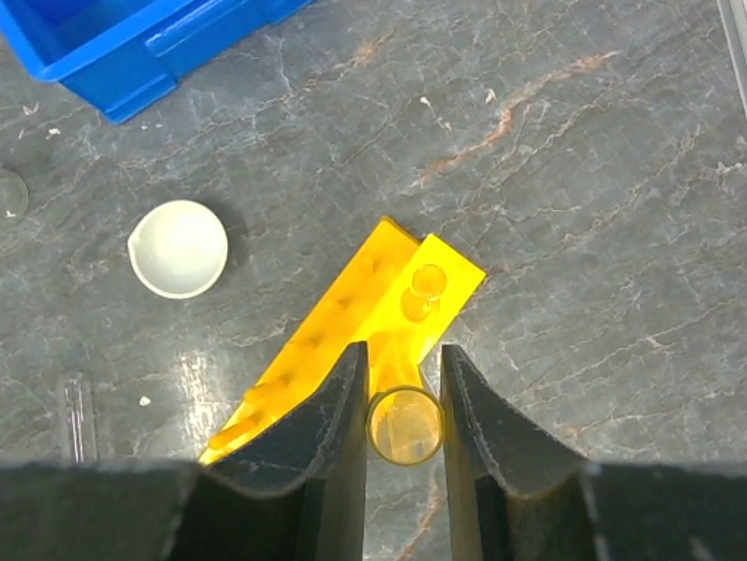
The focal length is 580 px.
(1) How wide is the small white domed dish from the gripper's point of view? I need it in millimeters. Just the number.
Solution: 65
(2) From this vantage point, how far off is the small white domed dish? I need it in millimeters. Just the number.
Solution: 388
